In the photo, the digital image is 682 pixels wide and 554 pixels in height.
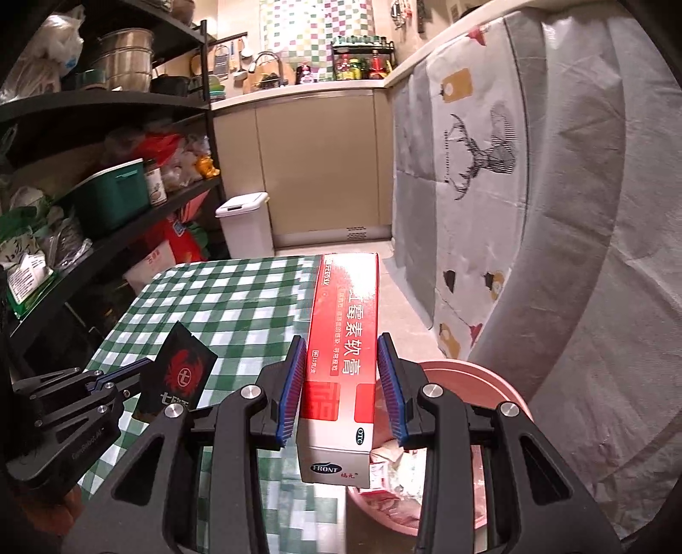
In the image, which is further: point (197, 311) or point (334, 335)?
point (197, 311)

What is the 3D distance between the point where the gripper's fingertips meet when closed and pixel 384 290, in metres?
0.89

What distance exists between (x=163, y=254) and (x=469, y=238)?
0.87 metres

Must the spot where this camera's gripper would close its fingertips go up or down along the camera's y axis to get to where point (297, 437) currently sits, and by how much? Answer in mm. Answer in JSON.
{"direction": "down", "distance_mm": 33}

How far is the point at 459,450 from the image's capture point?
52 mm

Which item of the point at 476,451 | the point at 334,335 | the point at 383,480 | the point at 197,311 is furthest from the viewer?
the point at 197,311

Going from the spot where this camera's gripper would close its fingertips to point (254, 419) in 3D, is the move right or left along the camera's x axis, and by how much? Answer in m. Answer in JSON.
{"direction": "left", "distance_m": 0.028}

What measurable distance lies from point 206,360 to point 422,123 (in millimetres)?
708

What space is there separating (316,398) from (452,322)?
1.946 feet

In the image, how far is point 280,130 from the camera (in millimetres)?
1031

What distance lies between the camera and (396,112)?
0.88m

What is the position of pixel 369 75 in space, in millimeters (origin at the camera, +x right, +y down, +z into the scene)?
(173, -1248, 1238)

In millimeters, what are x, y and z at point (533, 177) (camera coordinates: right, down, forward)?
(273, -144, 275)

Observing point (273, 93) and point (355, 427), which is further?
point (273, 93)

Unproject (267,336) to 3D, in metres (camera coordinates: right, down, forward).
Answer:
(-0.108, 0.085, 0.369)

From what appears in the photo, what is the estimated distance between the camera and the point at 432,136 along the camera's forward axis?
0.54m

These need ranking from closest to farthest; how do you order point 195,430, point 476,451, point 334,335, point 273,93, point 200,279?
point 195,430 < point 334,335 < point 476,451 < point 200,279 < point 273,93

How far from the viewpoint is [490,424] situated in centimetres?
6.5

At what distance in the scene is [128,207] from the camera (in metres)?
0.51

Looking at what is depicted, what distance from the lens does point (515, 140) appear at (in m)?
0.29

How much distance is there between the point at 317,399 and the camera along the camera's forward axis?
0.11m

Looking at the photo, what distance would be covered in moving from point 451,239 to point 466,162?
192 mm

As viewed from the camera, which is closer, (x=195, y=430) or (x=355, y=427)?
(x=195, y=430)

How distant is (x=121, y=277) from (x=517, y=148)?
92.3 cm

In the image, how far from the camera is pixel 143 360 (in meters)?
0.14

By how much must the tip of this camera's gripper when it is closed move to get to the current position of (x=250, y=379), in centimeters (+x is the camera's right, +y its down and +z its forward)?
(-11.6, 9.0, 17.2)

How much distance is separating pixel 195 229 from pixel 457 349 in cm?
112.0
